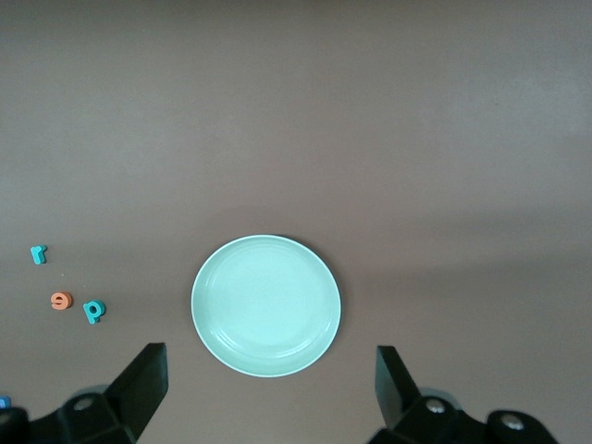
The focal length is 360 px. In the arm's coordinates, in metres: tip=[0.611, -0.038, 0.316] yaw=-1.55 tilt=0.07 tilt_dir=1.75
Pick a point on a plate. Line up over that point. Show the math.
Plate: at (265, 304)
Spot straight below the gripper: (303, 238)
Gap right in the image ≈ -0.053 m
Gap up in the image ≈ -0.093 m
Image right, in the arm's axes = (cos(yaw), sin(yaw)) = (cos(-1.55), sin(-1.55)) = (0.021, -1.000)
Image up, in the arm's axes = (-sin(yaw), cos(yaw)) = (1.000, 0.021)
Move = gap right · image right + gap up · image up = -0.053 · (0.021, -1.000) + (-0.093) · (1.000, 0.021) = (-0.094, 0.051) m
Goal = tip + move = (0.611, -0.038) + (-0.094, 0.051) = (0.517, 0.013) m
Distance to move = √((-0.094)² + 0.051²) = 0.107 m
Already lined up (within 0.02 m)? 0.107 ≥ 0.02, so no
